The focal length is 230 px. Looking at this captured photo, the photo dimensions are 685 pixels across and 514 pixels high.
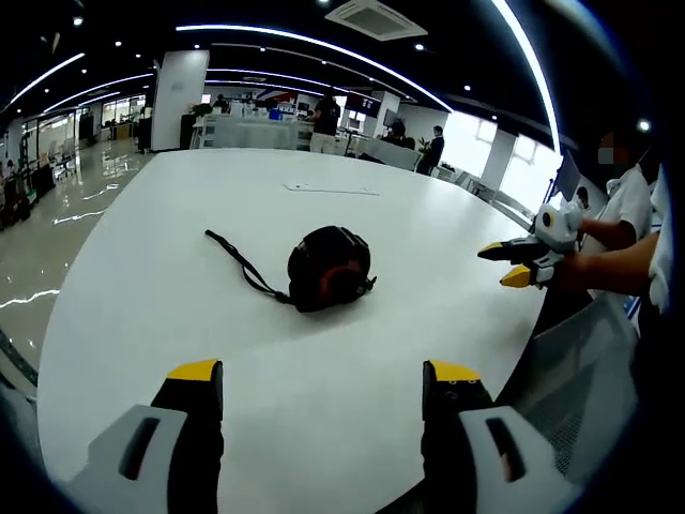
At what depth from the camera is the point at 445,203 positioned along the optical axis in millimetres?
885

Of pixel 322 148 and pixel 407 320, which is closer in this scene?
pixel 407 320

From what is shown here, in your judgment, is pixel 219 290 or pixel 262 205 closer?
pixel 219 290

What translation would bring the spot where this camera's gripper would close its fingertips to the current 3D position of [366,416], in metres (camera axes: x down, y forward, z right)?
(0.072, 0.040, 0.024)

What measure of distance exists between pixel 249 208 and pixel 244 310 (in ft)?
0.82

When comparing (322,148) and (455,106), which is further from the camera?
(455,106)

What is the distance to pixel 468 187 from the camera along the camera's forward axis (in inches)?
178.38

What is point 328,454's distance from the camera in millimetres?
122

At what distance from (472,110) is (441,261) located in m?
6.64

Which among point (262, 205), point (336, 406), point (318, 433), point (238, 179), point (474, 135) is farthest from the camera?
point (474, 135)

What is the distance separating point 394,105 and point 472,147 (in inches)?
112.75

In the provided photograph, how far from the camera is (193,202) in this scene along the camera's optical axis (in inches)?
14.84

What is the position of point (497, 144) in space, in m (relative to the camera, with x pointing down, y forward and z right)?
(-2.936, 3.990, 4.113)

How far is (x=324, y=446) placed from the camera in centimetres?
12.8

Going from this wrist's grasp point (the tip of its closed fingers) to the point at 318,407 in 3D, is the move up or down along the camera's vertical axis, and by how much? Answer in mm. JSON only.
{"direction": "down", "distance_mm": 60}

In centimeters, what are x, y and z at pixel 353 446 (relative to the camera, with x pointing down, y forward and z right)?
(14.4, 13.1, 1.6)

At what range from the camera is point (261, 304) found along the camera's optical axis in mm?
231

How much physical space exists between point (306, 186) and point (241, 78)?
7.01 meters

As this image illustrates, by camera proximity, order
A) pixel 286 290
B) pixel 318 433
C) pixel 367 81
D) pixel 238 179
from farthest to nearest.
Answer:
pixel 367 81 → pixel 238 179 → pixel 286 290 → pixel 318 433

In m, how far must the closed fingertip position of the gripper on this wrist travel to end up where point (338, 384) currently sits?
0.08

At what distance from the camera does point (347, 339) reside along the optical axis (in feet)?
0.72

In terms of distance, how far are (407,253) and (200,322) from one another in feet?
1.15

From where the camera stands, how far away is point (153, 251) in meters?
0.24

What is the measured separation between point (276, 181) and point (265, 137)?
0.60 meters

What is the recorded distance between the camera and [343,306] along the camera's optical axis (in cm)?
25.7

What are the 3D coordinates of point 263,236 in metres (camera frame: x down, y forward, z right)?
(-0.038, 0.338, -0.108)

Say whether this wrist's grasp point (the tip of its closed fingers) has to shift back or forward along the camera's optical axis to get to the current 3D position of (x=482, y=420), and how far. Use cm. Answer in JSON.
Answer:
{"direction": "back", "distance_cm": 6.8}
